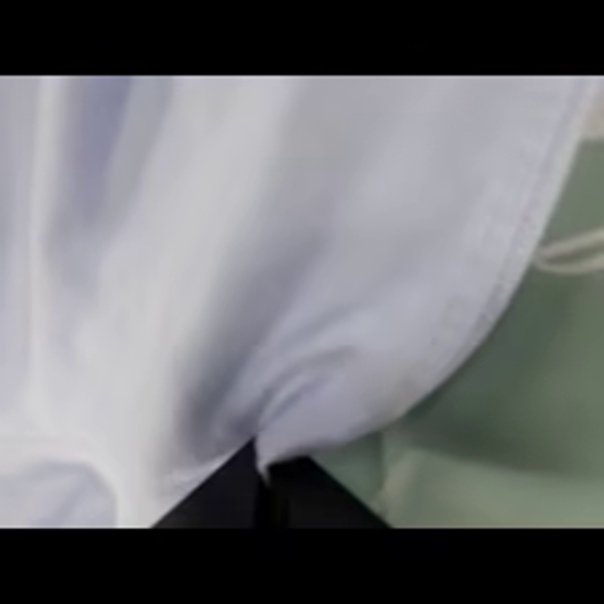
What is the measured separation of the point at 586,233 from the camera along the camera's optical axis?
111mm

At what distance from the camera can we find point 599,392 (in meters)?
0.118

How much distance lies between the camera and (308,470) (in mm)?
157

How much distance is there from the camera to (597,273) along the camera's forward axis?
0.111 m

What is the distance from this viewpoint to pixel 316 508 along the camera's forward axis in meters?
0.140

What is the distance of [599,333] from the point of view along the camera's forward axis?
0.114 meters

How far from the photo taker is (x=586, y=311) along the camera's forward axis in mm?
114

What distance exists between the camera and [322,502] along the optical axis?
0.142 m

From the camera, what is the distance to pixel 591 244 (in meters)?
0.111

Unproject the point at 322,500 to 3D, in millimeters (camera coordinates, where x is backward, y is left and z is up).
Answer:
(-143, -14, -38)
